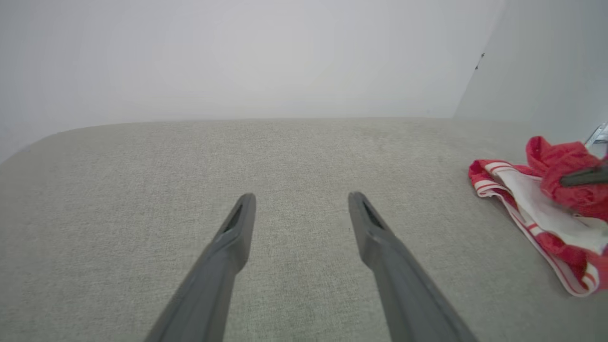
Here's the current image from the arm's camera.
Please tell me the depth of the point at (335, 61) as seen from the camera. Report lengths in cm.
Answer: The camera is 58.3 centimetres from the point at (335, 61).
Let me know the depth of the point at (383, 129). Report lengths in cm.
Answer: Roughly 41.7 centimetres.
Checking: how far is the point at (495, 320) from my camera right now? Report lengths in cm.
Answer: That's 17.3 centimetres.
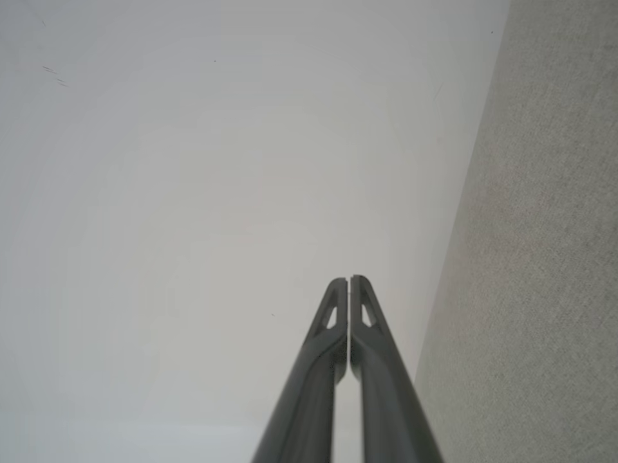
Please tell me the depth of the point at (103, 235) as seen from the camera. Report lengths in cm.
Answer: The camera is 60.5 centimetres from the point at (103, 235).
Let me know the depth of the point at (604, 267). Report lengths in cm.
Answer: Roughly 15.0 centimetres.
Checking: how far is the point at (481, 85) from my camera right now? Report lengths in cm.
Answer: That's 47.9 centimetres.
